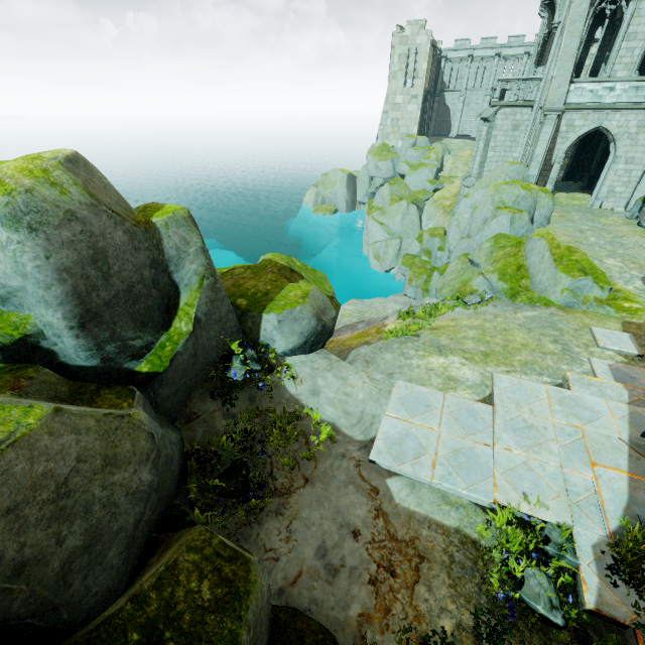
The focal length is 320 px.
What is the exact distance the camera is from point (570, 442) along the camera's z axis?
6.39 m

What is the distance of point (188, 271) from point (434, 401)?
585 centimetres

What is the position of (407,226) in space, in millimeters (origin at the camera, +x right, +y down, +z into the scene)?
(8066, -9116, 30547)

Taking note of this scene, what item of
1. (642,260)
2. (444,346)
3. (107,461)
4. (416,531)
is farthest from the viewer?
(642,260)

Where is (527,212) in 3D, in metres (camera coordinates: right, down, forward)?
(10.40, -5.60, 16.36)

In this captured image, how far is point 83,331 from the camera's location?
4.64m

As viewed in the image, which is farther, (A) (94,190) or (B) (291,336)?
(B) (291,336)

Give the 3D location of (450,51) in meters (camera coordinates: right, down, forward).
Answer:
(19.31, -40.67, 48.47)

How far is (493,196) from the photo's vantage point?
54.8 feet

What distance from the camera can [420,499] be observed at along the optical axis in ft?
18.7

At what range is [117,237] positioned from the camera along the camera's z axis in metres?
4.88

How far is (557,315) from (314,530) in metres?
10.2

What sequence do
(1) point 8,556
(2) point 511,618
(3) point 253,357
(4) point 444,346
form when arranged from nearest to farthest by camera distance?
(1) point 8,556 < (2) point 511,618 < (3) point 253,357 < (4) point 444,346

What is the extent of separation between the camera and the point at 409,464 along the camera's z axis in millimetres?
6113

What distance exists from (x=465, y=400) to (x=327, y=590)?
15.4 ft

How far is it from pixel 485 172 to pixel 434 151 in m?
20.9

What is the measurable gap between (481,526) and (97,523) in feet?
17.7

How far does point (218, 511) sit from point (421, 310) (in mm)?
9661

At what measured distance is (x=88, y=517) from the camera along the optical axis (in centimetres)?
308

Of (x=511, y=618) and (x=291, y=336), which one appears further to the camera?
(x=291, y=336)

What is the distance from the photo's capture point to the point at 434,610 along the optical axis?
14.6 ft

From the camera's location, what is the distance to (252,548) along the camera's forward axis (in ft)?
16.5
